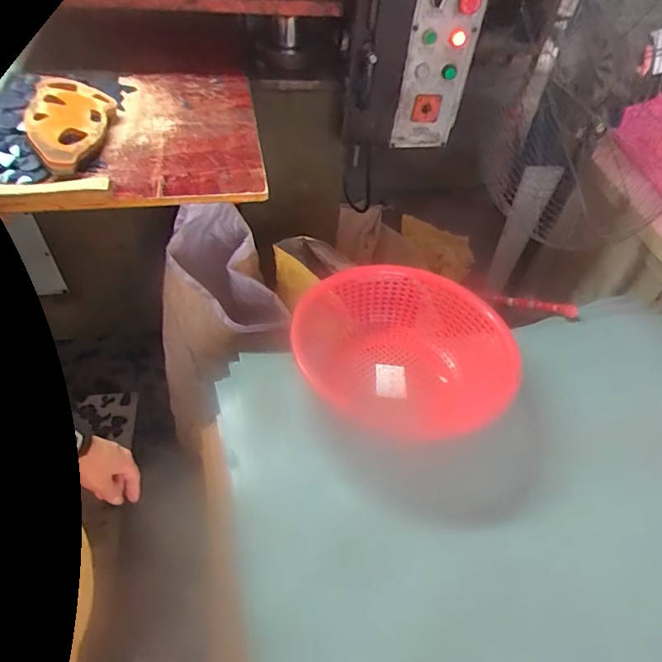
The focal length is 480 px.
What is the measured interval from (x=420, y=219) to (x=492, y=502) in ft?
5.335

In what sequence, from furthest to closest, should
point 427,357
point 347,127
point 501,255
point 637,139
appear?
point 501,255 → point 637,139 → point 347,127 → point 427,357

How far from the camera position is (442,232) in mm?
2220

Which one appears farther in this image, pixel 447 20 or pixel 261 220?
pixel 261 220

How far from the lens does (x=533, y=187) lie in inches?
61.83

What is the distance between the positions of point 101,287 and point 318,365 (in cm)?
85.6

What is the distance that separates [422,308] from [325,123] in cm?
53.1

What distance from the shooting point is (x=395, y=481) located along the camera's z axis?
2.629 feet

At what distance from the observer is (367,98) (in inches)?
40.53

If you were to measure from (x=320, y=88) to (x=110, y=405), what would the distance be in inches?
43.20

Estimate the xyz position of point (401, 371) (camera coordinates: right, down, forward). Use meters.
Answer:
(0.122, 0.071, 0.827)

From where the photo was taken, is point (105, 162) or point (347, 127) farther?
point (347, 127)

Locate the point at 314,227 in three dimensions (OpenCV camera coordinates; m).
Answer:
(-0.045, -0.274, 1.266)

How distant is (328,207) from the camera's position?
3.983 feet

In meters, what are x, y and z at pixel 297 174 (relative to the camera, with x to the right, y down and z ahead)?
(-0.081, -0.378, 1.154)

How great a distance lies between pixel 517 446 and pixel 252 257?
66.0cm

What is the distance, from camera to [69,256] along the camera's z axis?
129.2 cm

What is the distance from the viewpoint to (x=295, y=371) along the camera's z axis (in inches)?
32.27

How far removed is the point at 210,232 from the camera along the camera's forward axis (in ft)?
3.974

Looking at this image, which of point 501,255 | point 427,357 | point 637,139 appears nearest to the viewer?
point 427,357

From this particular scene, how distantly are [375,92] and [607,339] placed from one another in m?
0.679

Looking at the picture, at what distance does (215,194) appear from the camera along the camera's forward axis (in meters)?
0.704
